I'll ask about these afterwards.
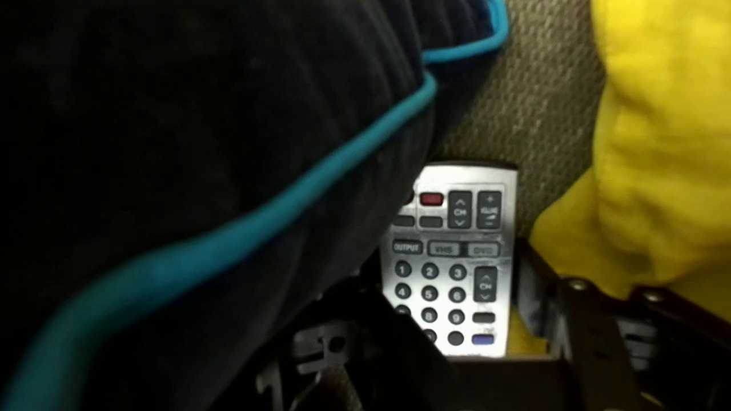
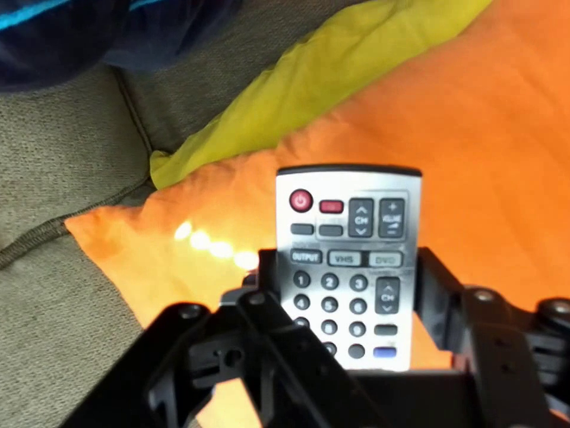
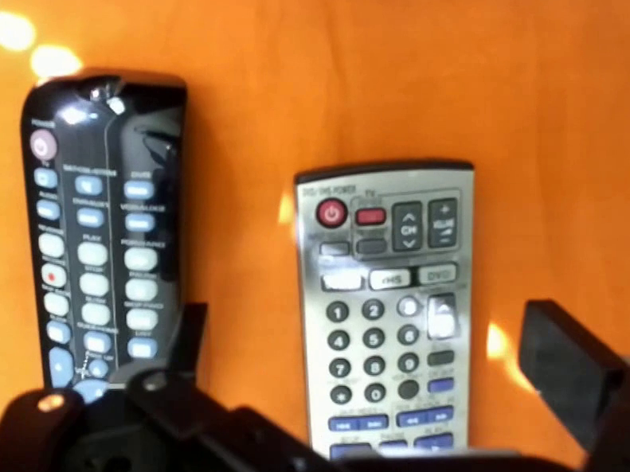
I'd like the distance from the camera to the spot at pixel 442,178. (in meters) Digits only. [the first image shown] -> 0.151
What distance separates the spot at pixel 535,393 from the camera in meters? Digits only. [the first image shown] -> 0.085
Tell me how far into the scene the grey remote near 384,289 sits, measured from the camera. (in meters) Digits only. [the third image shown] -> 0.173
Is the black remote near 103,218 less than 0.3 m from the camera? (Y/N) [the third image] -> Y
